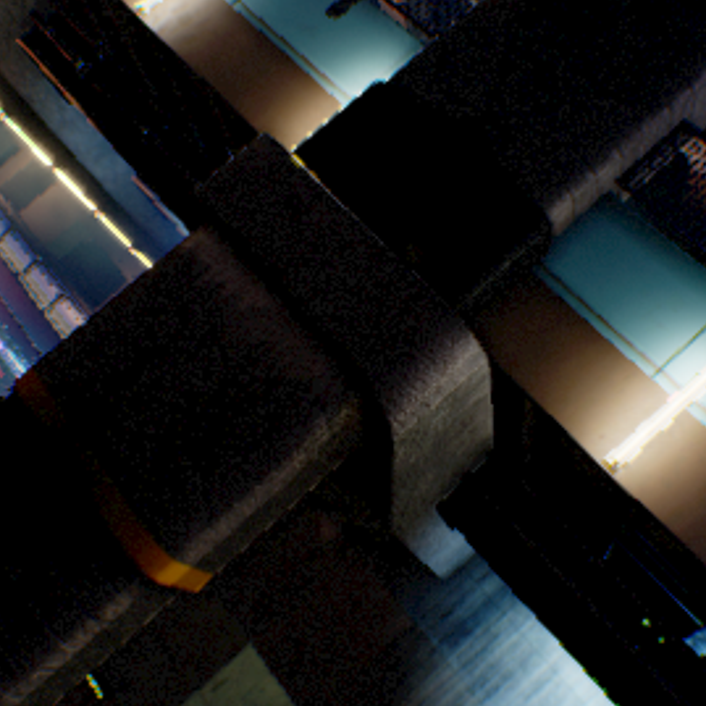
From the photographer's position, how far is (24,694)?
9491 millimetres

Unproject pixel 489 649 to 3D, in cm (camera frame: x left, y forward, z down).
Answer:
(-282, 1699, 610)

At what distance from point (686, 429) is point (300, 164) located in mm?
5584

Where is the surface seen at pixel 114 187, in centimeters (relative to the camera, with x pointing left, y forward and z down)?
(654, 2348, -452)

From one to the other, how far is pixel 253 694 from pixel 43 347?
2348 centimetres

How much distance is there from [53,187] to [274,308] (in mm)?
63223

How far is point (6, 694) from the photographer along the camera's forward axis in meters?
9.25

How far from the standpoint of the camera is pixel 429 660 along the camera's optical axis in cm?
1720

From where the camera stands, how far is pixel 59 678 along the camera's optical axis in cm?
980

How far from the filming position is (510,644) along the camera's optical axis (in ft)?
55.6

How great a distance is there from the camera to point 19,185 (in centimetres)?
6938

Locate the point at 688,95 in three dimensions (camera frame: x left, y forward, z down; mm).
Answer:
(-4057, 10049, -3078)

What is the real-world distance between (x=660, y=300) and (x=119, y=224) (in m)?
20.4

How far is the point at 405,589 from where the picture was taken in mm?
17834

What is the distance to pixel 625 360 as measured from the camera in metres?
9.57

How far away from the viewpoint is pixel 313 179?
10475 millimetres

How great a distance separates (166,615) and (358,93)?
495 inches
